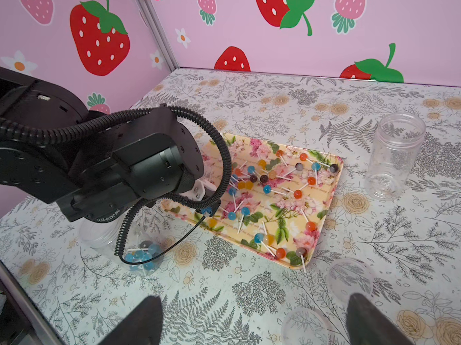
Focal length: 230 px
Query: Sanity check: how long is the jar near (399, 137) really?
Result: At full length, the jar near (399, 137) measures close to 12.4 cm.
